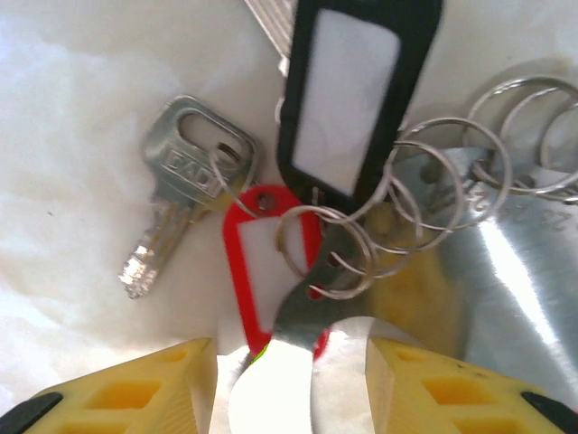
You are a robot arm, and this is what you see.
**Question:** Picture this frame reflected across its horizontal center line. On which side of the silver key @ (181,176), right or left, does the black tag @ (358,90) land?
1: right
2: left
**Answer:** 1

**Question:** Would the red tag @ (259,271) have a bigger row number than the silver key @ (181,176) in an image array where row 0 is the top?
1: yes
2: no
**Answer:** 1

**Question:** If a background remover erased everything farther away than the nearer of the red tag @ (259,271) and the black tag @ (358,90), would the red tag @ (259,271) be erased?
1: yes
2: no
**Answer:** 1

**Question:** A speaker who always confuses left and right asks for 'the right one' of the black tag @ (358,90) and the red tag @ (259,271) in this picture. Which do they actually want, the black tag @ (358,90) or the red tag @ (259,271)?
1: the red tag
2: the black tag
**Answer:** 1

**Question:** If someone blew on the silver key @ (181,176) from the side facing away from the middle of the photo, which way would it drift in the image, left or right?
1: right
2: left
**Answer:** 1

